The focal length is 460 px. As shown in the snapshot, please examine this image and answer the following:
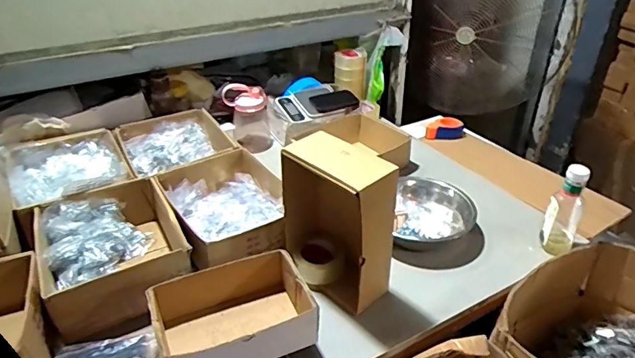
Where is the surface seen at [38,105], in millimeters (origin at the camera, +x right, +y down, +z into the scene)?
(-951, -250, 1555)

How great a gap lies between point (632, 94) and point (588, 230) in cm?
133.2

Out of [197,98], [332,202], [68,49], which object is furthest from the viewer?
[197,98]

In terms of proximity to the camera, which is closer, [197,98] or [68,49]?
[68,49]

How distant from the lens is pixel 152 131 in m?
1.466

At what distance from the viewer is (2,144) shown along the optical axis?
141.0 cm

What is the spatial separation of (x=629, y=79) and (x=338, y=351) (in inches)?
84.96

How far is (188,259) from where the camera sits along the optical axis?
90.7cm

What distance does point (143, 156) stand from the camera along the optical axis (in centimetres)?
144.8

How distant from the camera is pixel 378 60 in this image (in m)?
1.761

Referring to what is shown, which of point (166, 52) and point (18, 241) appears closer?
point (18, 241)

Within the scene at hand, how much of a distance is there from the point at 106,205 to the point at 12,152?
50.7 cm

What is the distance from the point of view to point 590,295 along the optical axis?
1.090 metres

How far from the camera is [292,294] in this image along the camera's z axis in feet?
2.771

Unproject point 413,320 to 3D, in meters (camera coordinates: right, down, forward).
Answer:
(0.190, 0.278, 0.904)

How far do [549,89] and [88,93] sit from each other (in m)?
2.201

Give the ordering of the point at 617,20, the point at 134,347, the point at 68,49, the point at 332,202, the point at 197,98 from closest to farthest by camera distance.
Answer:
the point at 134,347 → the point at 332,202 → the point at 68,49 → the point at 197,98 → the point at 617,20

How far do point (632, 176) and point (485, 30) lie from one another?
1102 mm

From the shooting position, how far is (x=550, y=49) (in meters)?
2.365

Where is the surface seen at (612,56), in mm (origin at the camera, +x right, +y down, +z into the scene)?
(1431, -595, 2240)

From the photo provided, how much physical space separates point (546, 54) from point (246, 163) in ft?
6.096

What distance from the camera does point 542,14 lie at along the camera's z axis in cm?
232.8

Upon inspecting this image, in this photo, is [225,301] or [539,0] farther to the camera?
[539,0]
